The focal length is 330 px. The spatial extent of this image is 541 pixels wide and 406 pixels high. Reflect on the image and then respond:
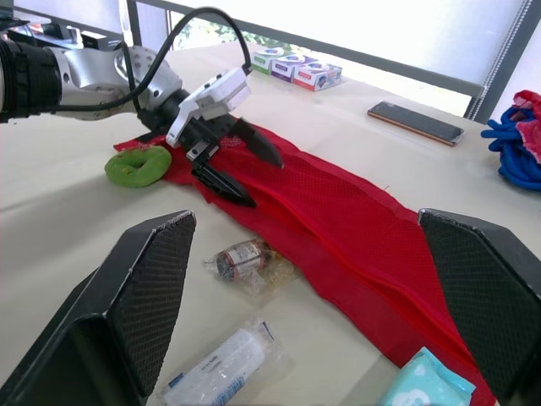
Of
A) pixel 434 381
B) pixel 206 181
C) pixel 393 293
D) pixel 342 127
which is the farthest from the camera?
pixel 342 127

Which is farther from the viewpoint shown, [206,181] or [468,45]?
[468,45]

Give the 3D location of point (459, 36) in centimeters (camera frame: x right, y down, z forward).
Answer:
(39.5, -34.3, 69.7)

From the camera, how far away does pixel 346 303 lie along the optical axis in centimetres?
26.8

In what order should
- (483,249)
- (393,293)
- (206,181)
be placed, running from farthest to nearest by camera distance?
(206,181) → (393,293) → (483,249)

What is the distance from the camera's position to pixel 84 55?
308mm

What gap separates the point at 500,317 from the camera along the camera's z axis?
6.6 cm

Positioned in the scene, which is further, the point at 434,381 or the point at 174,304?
the point at 434,381

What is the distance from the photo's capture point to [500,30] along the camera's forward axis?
65.4cm

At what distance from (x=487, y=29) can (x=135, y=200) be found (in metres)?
0.74

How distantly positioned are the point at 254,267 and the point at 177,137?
152 millimetres

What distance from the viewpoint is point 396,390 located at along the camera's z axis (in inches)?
7.78

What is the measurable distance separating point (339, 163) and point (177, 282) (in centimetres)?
37.6

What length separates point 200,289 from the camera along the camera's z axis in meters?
0.28

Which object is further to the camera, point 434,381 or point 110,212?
point 110,212

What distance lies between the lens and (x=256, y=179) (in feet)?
1.25

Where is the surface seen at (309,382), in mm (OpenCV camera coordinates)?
(25, 123, 221)

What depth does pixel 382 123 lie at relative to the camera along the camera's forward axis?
55.9 cm

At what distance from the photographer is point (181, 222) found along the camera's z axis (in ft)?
0.30

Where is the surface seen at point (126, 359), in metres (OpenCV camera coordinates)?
(-0.027, 0.029, 0.061)

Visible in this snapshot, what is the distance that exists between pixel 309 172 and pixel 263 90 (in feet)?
0.98

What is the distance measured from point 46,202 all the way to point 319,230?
11.05 inches

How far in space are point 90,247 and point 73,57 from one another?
17.5 centimetres
